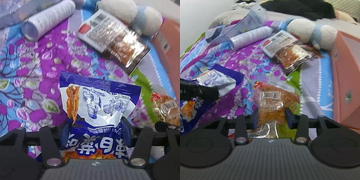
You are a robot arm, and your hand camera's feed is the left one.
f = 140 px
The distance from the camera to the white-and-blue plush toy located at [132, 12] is 40.0 centimetres.
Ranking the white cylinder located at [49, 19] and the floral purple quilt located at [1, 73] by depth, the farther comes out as the white cylinder.
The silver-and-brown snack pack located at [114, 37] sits 34.7 centimetres from the camera.
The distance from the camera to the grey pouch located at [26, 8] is 27.8 centimetres.
